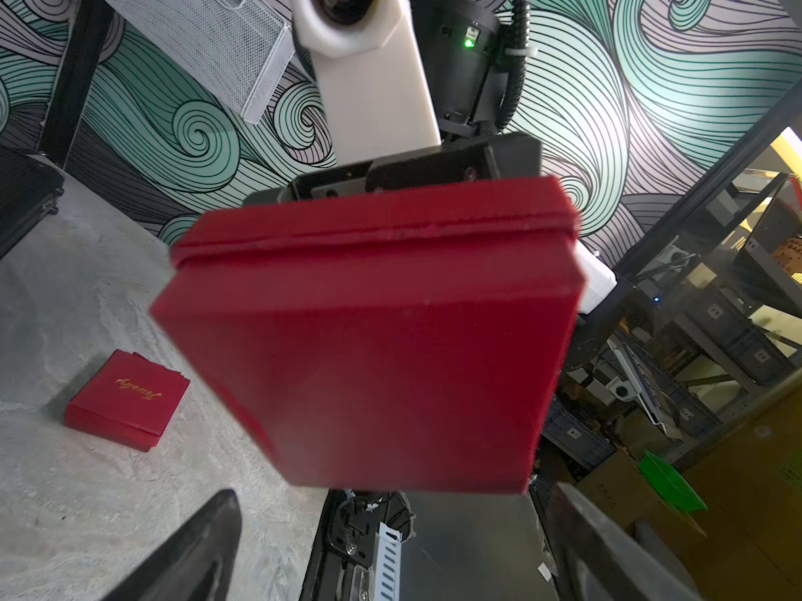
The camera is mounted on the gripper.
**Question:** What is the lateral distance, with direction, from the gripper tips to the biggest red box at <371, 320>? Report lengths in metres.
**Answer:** I need to move sideways to line up with the biggest red box at <371, 320>, and the move is 0.005 metres to the left.

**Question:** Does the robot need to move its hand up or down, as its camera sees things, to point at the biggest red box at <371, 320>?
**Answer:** For pointing at the biggest red box at <371, 320>, the required shift in the wrist image is up.

